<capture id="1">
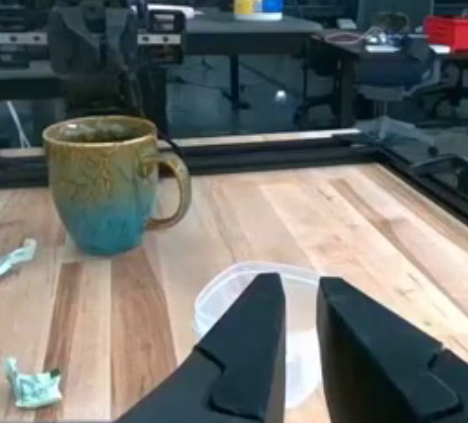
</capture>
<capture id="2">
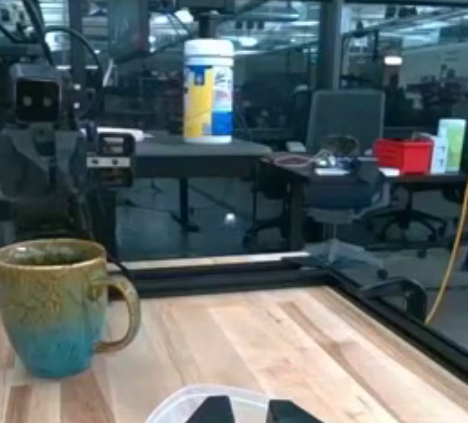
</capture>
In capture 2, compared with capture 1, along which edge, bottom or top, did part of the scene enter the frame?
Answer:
top
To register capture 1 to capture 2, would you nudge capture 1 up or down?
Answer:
down
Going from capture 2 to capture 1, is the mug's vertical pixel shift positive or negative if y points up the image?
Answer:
positive
